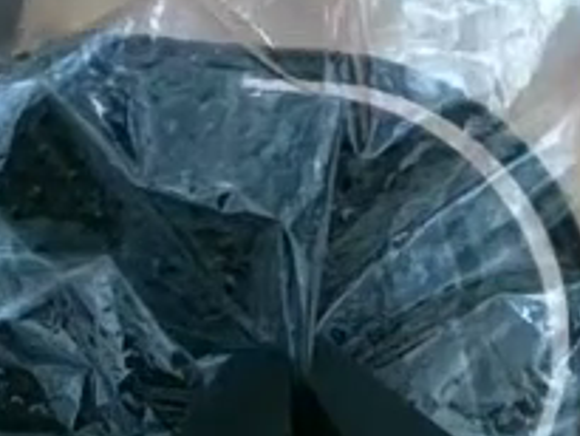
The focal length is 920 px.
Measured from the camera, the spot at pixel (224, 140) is 4.6 in away.
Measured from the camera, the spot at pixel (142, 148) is 4.6 in away.
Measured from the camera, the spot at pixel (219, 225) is 4.5 in away.
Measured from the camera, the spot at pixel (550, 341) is 4.7 in away.
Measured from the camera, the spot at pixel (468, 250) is 4.7 in away.
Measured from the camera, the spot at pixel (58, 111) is 4.6 in away.
